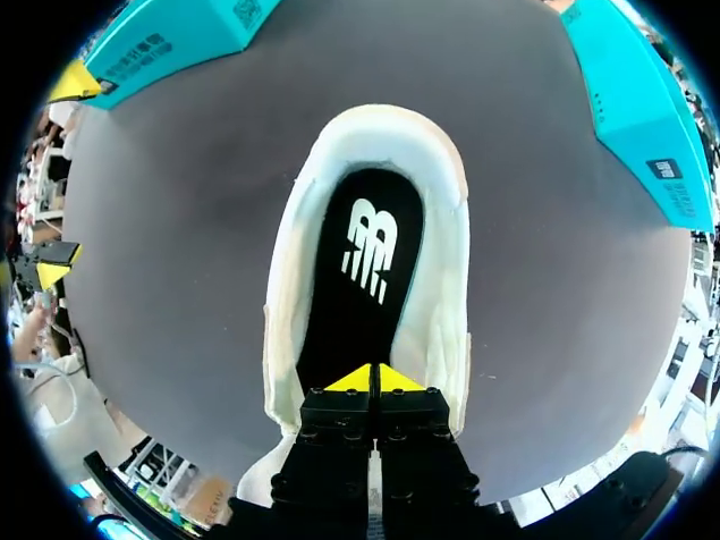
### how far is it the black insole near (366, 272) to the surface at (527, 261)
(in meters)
It comes to 0.149 meters.

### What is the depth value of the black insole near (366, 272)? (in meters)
0.133 meters or so.

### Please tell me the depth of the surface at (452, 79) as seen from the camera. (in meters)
Estimated at 0.150 meters.

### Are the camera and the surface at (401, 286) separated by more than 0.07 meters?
Yes.

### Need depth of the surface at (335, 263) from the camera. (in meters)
That's 0.134 meters.

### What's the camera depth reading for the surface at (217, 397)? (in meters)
It's roughly 0.213 meters from the lens.

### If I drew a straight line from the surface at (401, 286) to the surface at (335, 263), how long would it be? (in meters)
Straight line: 0.040 meters.

